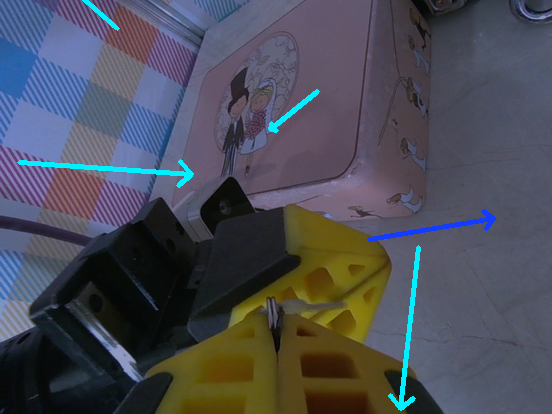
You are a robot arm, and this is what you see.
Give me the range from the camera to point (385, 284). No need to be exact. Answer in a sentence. From where the picture was taken, point (385, 284) is about 0.12 meters away.
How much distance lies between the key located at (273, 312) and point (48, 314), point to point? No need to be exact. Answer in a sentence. Taking depth into account, the key located at (273, 312) and point (48, 314) are 0.06 meters apart.
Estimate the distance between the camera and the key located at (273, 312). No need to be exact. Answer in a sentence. The z-distance from the camera to the key located at (273, 312) is 0.09 meters.
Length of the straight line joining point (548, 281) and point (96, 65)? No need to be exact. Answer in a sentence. The distance from point (548, 281) to point (96, 65) is 0.76 meters.
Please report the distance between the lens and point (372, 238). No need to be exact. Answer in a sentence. Relative to the camera, point (372, 238) sits at a depth of 0.12 meters.
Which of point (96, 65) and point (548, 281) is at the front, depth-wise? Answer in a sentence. Weighing point (96, 65) against point (548, 281) for camera distance, the nearer is point (548, 281).
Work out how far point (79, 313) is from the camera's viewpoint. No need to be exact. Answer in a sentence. The estimated depth of point (79, 313) from the camera is 0.10 meters.
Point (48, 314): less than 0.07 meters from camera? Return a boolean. false
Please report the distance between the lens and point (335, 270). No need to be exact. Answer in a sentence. The estimated depth of point (335, 270) from the camera is 0.11 meters.
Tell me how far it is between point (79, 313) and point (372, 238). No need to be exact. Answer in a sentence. As the crow flies, point (79, 313) to point (372, 238) is 0.10 meters.
